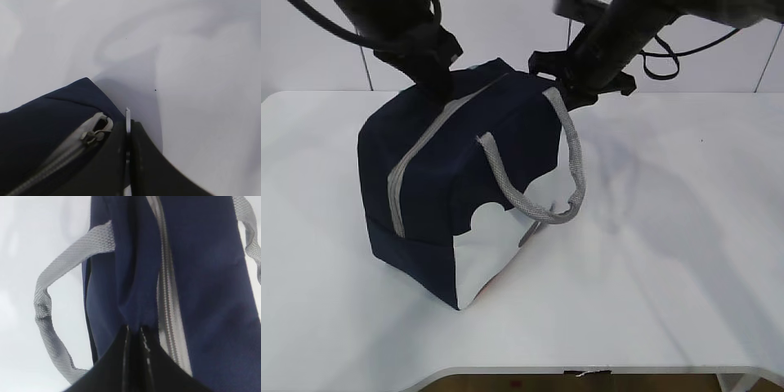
Query: How do the spot at column 102, row 191 and the spot at column 92, row 49 compare, which is closer to the camera? Answer in a sentence.
Result: Out of the spot at column 102, row 191 and the spot at column 92, row 49, closest to the camera is the spot at column 102, row 191.
Query: Estimate the true distance between the spot at column 102, row 191 and the spot at column 58, row 38. Report lengths in centimeters. Answer in a sentence.
Result: A straight line from the spot at column 102, row 191 to the spot at column 58, row 38 would be 27.5 centimetres long.
Query: Which is the more faraway one, the spot at column 111, row 53 or the spot at column 239, row 183? Answer in a sentence.
Result: For the spot at column 111, row 53 versus the spot at column 239, row 183, the deeper object is the spot at column 111, row 53.
Query: Next, the distance between the spot at column 108, row 18 and the spot at column 92, row 49. Report lengths in centimeters. Answer in a sentence.
Result: The distance from the spot at column 108, row 18 to the spot at column 92, row 49 is 4.5 centimetres.
Query: Between the spot at column 204, row 19 and the spot at column 239, row 183, what's the distance in centimeters? Answer in a sentence.
Result: Taking depth into account, the spot at column 204, row 19 and the spot at column 239, row 183 are 17.5 centimetres apart.
Query: Report the depth value at the spot at column 108, row 18. Report lengths in centimeters. Answer in a sentence.
Result: Relative to the camera, the spot at column 108, row 18 sits at a depth of 26.8 centimetres.
Query: Depth check: which is nearer the camera, the spot at column 58, row 38 or the spot at column 204, row 19? Answer in a sentence.
Result: The spot at column 58, row 38 and the spot at column 204, row 19 differ in depth, and the closer of them is the spot at column 204, row 19.
